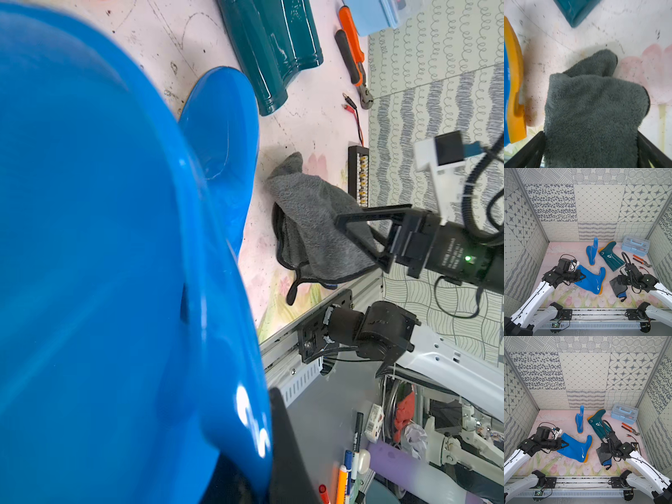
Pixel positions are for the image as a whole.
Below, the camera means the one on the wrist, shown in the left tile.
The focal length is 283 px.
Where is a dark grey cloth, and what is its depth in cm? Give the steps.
Pixel: (316, 227)
Endpoints: (295, 153), (333, 287)
Size in the image = √((333 - 295)² + (287 - 153)²) = 139 px
True size ≈ 18.8 cm
Depth = focal length × true size / size in the image = 283 × 18.8 / 139 = 38.3 cm
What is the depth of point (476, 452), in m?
1.087
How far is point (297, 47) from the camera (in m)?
0.399
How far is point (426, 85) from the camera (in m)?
0.634
